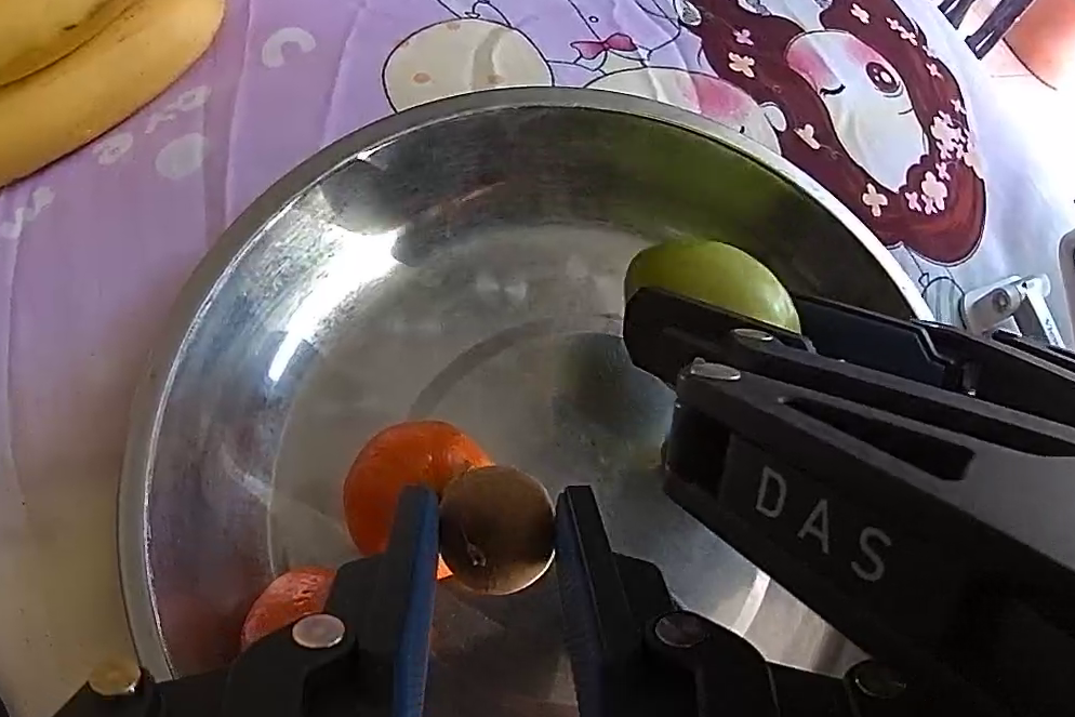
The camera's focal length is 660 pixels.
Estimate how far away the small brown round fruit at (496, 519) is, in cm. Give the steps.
True size ~ 2.6 cm
Edge pixels: (496, 465), (496, 595)
Size in the image = 595 - 465 = 130 px
Distance = focal length * true size / size in the image = 660 * 2.6 / 130 = 13.2 cm
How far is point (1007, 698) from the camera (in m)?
0.038
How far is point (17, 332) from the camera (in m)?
0.165
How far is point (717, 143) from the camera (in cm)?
18.8
